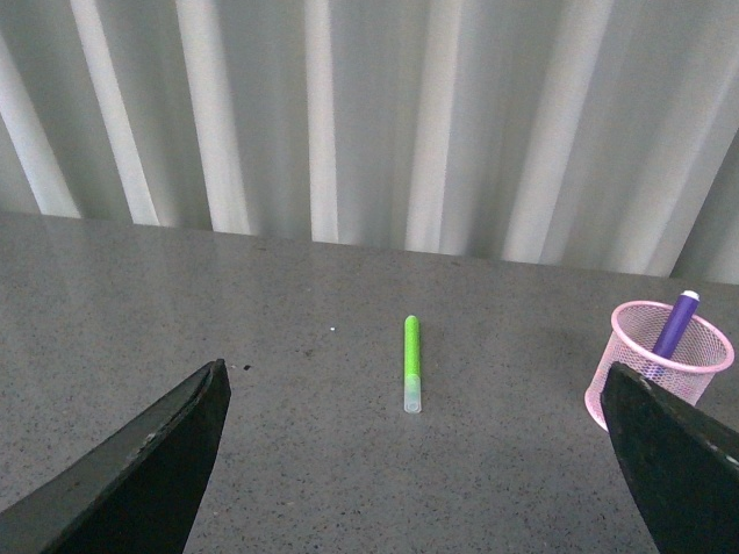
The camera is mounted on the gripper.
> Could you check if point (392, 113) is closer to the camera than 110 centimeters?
Yes.
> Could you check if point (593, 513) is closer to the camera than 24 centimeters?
No.
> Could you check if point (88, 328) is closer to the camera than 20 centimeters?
No.
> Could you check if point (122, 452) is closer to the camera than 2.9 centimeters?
No.
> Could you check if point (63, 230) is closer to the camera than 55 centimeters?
No.
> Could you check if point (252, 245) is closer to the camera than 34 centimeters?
No.
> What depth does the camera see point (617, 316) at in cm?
39.9
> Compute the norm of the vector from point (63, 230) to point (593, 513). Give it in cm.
78.2
